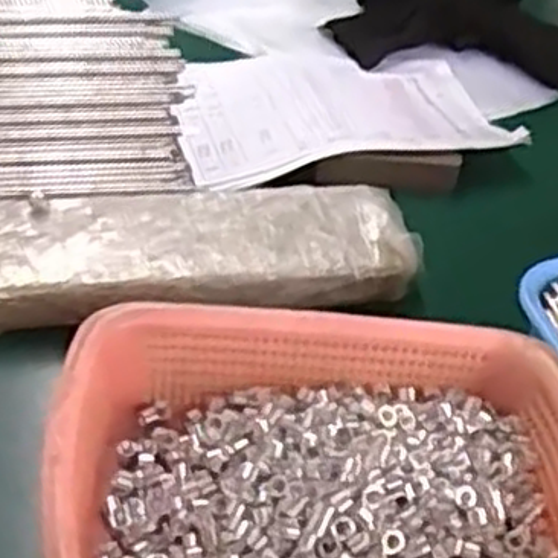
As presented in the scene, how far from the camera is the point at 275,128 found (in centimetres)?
87.4

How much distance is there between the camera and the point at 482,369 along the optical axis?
0.62m

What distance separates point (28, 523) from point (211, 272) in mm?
223

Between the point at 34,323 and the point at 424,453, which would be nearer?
the point at 424,453

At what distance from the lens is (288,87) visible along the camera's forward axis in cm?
95.3

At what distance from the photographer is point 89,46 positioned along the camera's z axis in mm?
811

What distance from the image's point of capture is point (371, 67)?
3.277 ft

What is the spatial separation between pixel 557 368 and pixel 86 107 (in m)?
0.40

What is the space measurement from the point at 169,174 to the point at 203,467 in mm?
277

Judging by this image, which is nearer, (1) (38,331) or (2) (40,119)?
(1) (38,331)

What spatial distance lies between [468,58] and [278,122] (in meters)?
0.26

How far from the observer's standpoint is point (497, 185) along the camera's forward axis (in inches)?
34.72

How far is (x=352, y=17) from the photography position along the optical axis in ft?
3.44

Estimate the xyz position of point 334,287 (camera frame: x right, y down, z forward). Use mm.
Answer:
(38, 6, 714)

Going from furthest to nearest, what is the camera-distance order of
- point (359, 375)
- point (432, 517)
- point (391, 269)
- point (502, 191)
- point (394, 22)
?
point (394, 22) > point (502, 191) > point (391, 269) > point (359, 375) > point (432, 517)

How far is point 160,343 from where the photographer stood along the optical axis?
598 mm

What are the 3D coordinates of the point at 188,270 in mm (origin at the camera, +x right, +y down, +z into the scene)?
(-60, -5, 684)

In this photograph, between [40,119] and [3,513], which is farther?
[40,119]

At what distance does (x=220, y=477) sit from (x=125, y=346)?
9.8 cm

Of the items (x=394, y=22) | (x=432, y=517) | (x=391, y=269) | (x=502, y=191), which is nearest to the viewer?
(x=432, y=517)

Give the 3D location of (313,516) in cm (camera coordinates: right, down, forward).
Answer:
(1.8, 12.1, 51.7)

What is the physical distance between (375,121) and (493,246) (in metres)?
0.14

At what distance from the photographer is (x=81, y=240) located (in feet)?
2.27
